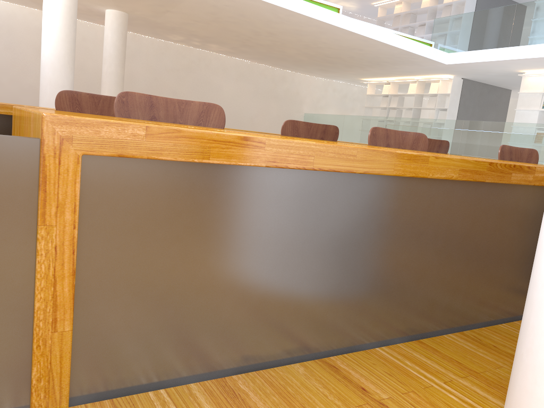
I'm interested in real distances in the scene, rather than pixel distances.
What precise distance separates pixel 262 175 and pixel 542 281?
44cm

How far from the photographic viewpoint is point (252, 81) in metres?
12.7

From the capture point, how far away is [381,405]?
0.77 m

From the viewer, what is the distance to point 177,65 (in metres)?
11.6

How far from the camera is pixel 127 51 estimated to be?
11.0 m

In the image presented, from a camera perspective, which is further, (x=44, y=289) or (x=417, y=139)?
(x=417, y=139)

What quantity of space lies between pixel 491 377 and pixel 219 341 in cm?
54

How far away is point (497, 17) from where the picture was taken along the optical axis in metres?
8.61

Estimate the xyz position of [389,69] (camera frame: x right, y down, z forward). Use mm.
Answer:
(2721, -3102, 10893)

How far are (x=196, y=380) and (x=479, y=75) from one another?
11.0 meters

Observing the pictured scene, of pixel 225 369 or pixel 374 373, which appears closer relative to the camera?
pixel 225 369

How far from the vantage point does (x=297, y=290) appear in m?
0.86

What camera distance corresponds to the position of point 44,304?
0.63 m

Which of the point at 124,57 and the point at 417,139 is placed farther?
the point at 124,57

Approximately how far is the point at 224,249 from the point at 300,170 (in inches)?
7.4

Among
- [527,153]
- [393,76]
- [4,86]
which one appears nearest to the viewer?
[527,153]

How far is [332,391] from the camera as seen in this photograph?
0.79 metres

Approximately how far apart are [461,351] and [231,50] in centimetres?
1139

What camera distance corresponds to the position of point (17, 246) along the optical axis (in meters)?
0.61

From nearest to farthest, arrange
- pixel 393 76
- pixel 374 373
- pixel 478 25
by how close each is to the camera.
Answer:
pixel 374 373
pixel 478 25
pixel 393 76

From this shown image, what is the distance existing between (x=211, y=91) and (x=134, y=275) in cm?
1195

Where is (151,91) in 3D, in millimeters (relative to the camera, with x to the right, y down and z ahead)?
(-2911, -2731, 11399)

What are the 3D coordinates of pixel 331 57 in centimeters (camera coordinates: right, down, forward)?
(135, -332, 1063)
